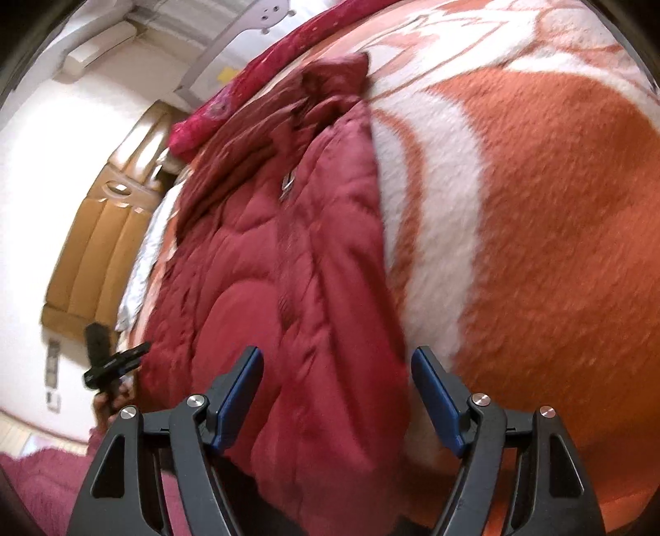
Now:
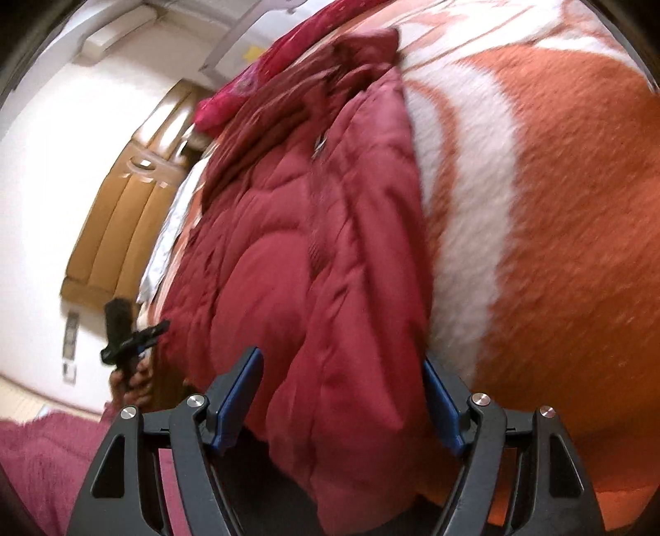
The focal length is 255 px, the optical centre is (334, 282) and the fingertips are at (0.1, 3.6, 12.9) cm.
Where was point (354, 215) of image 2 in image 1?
[319, 271]
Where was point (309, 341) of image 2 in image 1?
[284, 396]
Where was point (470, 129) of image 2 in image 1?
[437, 168]
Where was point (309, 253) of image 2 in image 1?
[279, 305]
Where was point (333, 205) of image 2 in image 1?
[300, 257]
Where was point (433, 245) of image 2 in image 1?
[399, 296]
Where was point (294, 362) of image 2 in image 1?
[273, 413]
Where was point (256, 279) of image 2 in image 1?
[231, 327]
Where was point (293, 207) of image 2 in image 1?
[262, 254]
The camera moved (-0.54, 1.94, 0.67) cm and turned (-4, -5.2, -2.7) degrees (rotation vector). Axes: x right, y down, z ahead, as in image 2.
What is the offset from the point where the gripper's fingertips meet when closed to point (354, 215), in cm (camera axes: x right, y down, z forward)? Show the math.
In image 1: (319, 271)
Lens distortion: small
Without the rotation = (319, 271) rotated by (4, 5.2, 2.7) degrees = (343, 253)
Disparity in y = 253 - 215 = 38 px
Pixels from centre = 253 - 282 = -29 px
Depth = (focal length * move down - pixels from centre * move ahead) / disparity = (255 * 1.94 - (-29) * 0.67) / 38 = (494.7 - (-19.43)) / 38 = 514.13 / 38 = 13.5 cm
Right of the camera ≈ 1.1 cm
Down from the camera ≈ -3.7 cm
Offset = (right, down, depth) - fingertips = (1.1, -3.7, 13.5) - (0.1, 3.6, 12.9) = (1.0, -7.3, 0.6) cm
If I closed now, would that point be between the fingertips? no
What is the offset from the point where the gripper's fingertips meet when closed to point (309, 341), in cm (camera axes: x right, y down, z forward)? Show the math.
In image 1: (284, 396)
Lens distortion: too large to triangulate
Estimated depth ≈ 11.5 cm
Right of the camera = (x - centre x) * depth / focal length = (309 - 334) * 11.5 / 255 = -1.1 cm
Down from the camera = (y - centre y) * depth / focal length = (341 - 282) * 11.5 / 255 = 2.7 cm
Offset = (right, down, depth) - fingertips = (-1.1, 2.7, 11.5) - (0.1, 3.6, 12.9) = (-1.2, -0.9, -1.4) cm
If I closed now, would that point be between the fingertips? maybe
